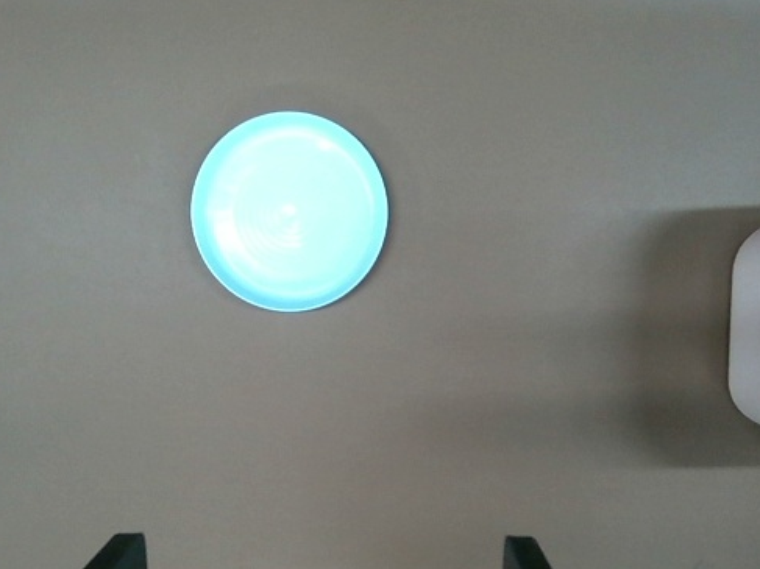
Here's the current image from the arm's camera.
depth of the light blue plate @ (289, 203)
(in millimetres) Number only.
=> 580
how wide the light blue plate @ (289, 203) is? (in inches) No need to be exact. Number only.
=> 7
